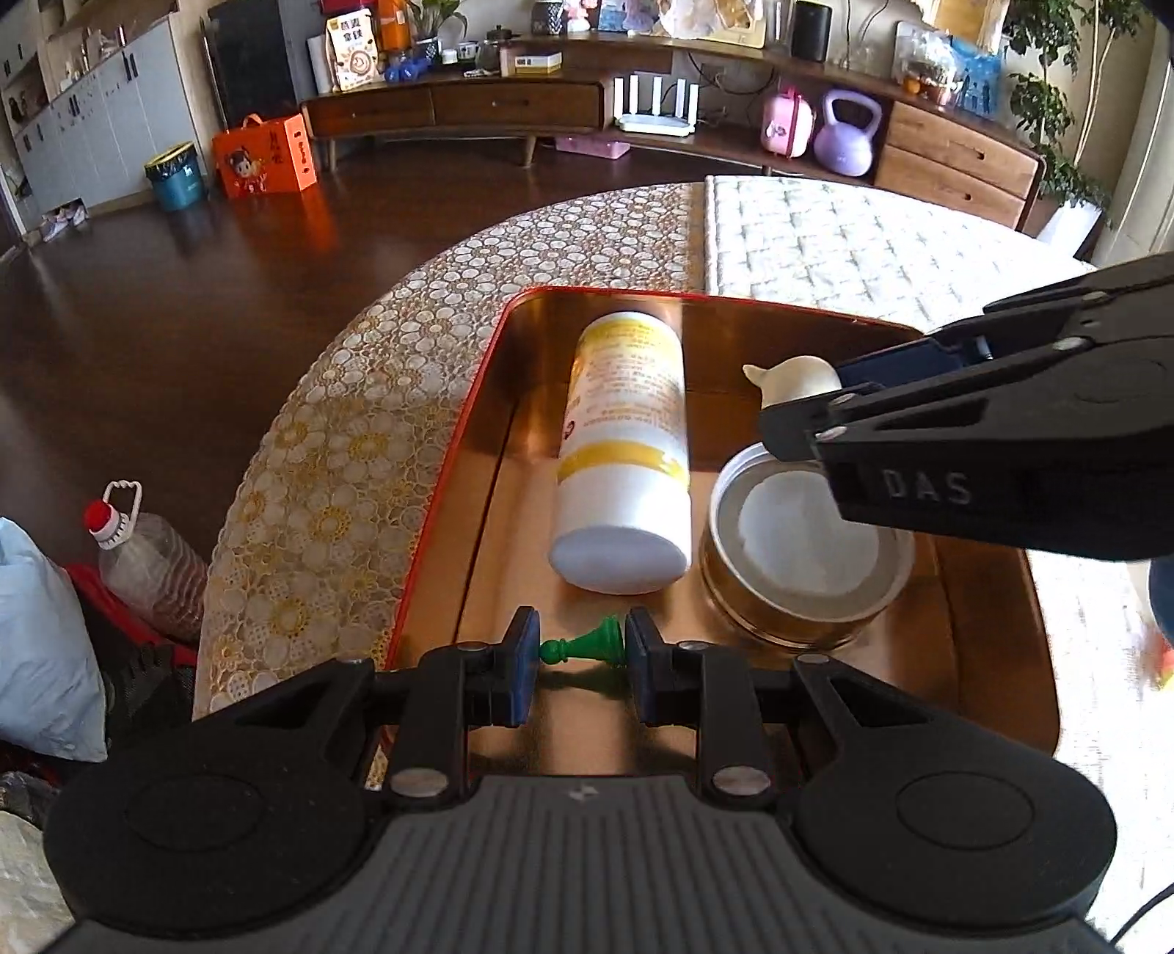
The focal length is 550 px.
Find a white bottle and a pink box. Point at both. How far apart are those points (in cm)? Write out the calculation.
White bottle: at (621, 505), depth ~ 16.0 cm
Pink box: at (596, 150), depth ~ 165.3 cm
Offset in the image plane ~ 117.8 cm
Depth offset = 165.3 - 16.0 = 149.3 cm
Straight-line distance = sqrt(offset in the image plane**2 + depth offset**2) = sqrt(117.8**2 + 149.3**2) = 190.2 cm
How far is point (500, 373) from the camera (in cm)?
20.4
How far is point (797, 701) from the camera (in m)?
0.085
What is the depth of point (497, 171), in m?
1.635
